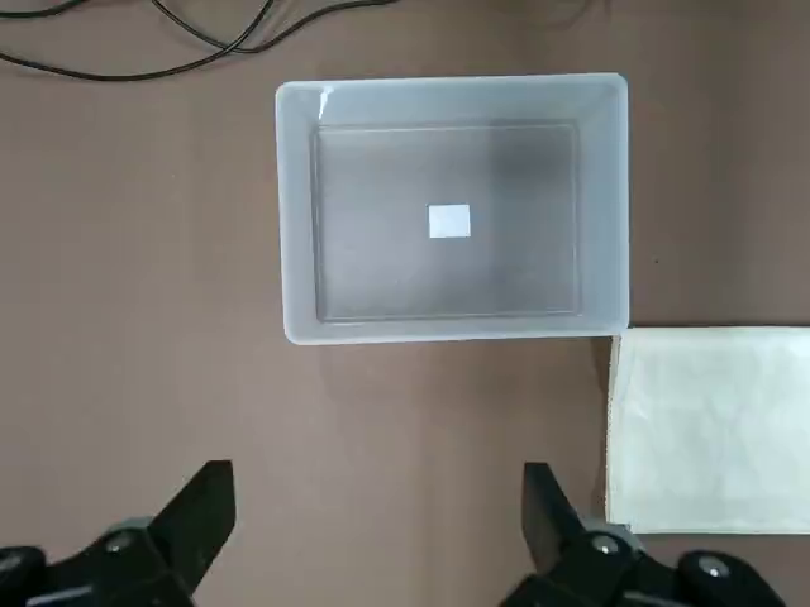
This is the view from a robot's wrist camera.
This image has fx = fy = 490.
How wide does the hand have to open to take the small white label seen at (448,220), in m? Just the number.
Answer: 0.047
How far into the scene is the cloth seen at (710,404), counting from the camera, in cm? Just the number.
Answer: 55.7
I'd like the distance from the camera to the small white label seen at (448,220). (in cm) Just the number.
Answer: 55.5
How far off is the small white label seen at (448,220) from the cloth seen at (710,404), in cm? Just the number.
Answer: 36.5
